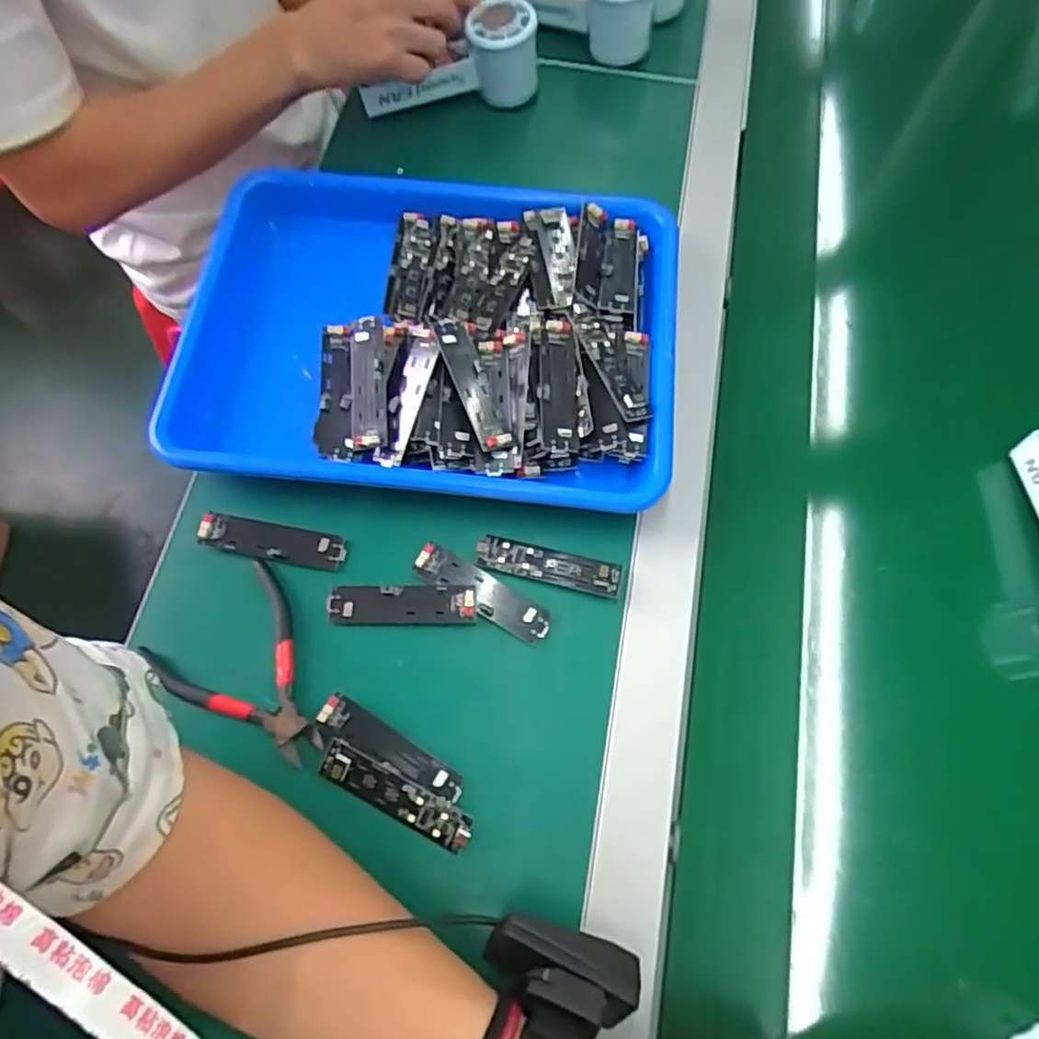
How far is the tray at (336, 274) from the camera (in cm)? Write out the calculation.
Endpoints: (187, 313), (675, 364)
Actual size ≈ 34.3 cm
Apparent size = √((675 − 187)² + (364 − 313)²) = 491 px
Focal length ≈ 700 px
Depth = focal length × actual size / apparent size = 700 × 34.3 / 491 = 48.9 cm
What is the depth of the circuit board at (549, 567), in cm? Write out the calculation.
Endpoints: (476, 548), (620, 583)
Actual size ≈ 9.4 cm
Apparent size = √((620 − 476)² + (583 − 548)²) = 148 px
Depth = focal length × actual size / apparent size = 700 × 9.4 / 148 = 44.5 cm
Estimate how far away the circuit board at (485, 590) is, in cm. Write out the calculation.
Endpoints: (418, 553), (546, 635)
Actual size ≈ 9.4 cm
Apparent size = √((546 − 418)² + (635 − 553)²) = 152 px
Depth = focal length × actual size / apparent size = 700 × 9.4 / 152 = 43.3 cm
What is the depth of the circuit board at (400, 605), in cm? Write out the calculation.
Endpoints: (326, 605), (475, 605)
Actual size ≈ 9.3 cm
Apparent size = 475 − 326 = 149 px
Depth = focal length × actual size / apparent size = 700 × 9.3 / 149 = 43.7 cm
